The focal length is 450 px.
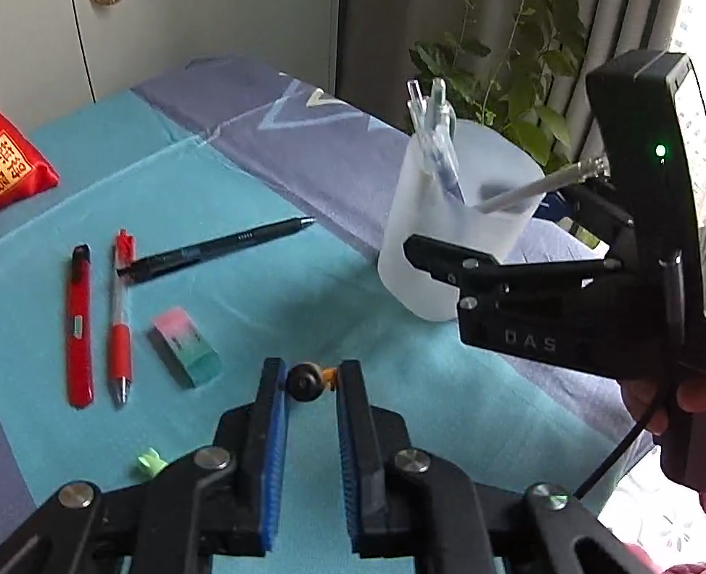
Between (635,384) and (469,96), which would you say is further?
(469,96)

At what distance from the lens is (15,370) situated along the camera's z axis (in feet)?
0.690

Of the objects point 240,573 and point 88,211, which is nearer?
point 240,573

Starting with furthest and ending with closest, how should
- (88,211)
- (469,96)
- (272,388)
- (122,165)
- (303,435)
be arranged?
1. (469,96)
2. (122,165)
3. (88,211)
4. (303,435)
5. (272,388)

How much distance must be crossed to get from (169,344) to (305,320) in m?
0.081

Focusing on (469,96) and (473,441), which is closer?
(473,441)

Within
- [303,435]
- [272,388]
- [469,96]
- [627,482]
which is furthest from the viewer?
[627,482]

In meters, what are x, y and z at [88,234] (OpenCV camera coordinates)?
(-0.195, -0.037, 0.287)

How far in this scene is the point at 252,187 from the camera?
13.17 inches

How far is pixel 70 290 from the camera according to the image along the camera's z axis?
0.246m

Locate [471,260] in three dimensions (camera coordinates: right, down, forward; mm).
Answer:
(52, -11, 191)

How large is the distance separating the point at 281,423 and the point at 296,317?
0.163m

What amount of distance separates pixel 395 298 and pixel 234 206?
5.49 inches

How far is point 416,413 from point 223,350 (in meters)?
0.111

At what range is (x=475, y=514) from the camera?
0.065m

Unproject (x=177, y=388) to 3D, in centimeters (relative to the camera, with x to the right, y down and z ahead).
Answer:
(-9.3, 5.5, 22.1)

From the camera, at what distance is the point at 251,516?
68mm

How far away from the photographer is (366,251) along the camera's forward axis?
29.9 cm

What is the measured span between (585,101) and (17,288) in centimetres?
79.5

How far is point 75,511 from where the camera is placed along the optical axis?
0.195ft

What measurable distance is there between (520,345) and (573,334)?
0.022 meters

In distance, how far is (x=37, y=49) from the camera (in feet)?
1.508

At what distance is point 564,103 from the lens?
2.160ft
